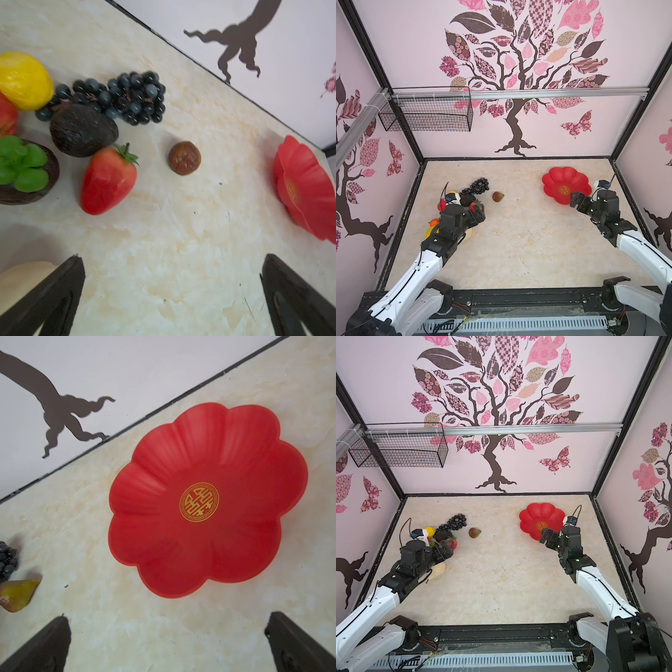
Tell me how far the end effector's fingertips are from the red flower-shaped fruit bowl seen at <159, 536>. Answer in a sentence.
The gap is 8.1 inches.
